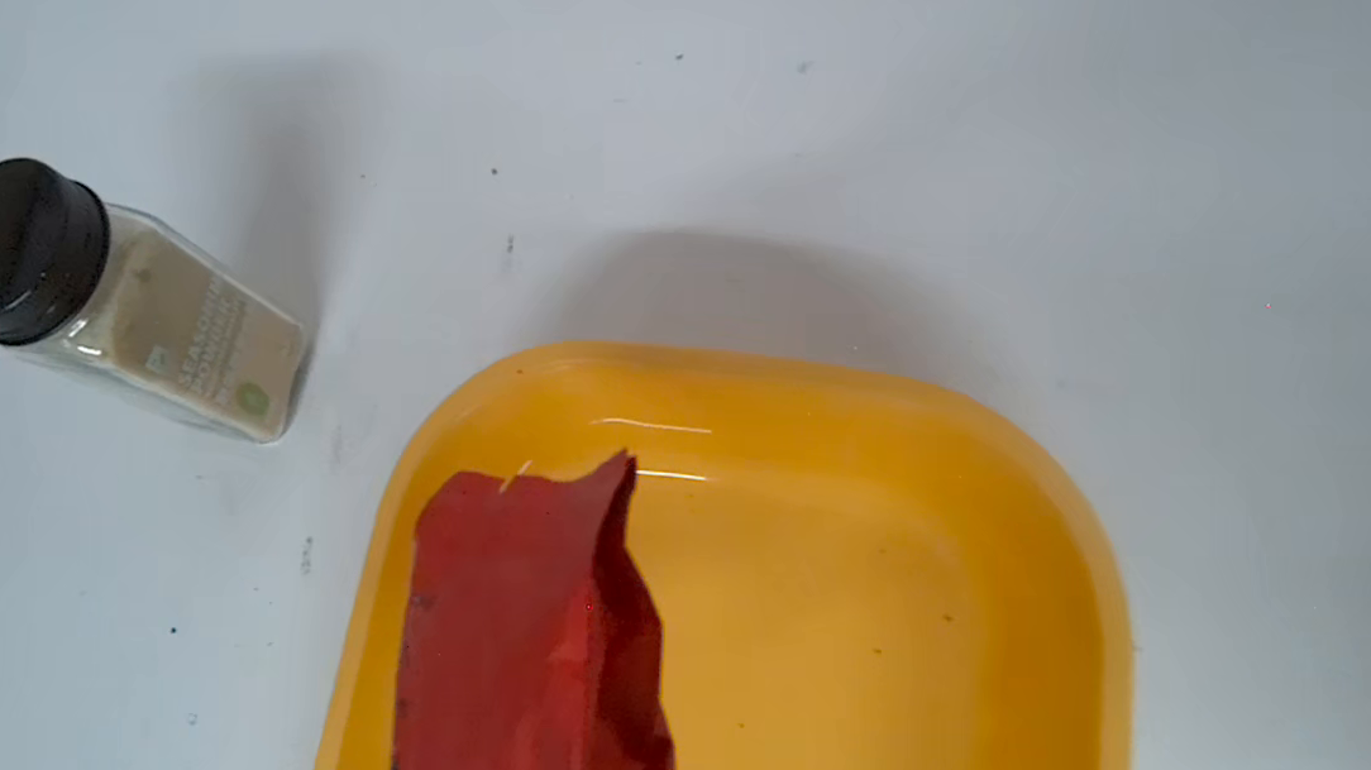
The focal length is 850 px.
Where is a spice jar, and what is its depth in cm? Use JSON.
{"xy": [60, 269], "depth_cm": 21.0}
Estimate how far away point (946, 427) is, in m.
0.186
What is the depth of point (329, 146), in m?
0.327
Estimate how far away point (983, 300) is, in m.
0.252
